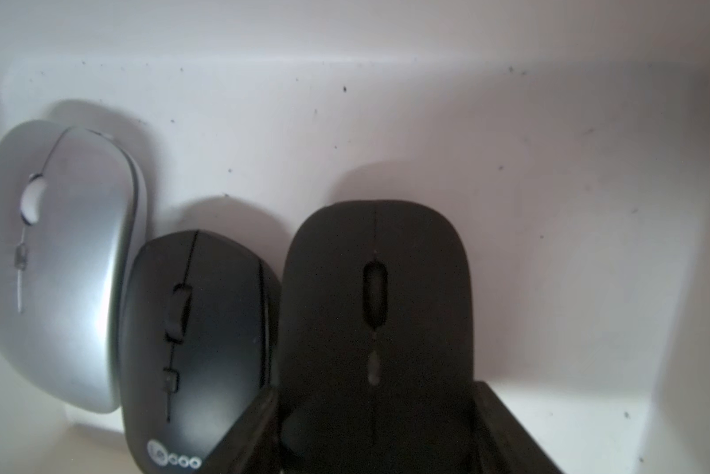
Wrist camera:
What's the fingertip-to-target distance if the target is the black mouse @ (375, 356) (millimetres)? Number only. 26
Should you shift left or right to be lined up with the grey mouse @ (62, 210)? left
Estimate how much forward motion is left before the fingertips draw level with the grey mouse @ (62, 210). Report lengths in millimetres. Number only. 29
Vertically, in the tool's frame, how far is it from the tool tip's line to the grey mouse @ (62, 210) (millimetres)? Number only. Use signs: + is down. -52
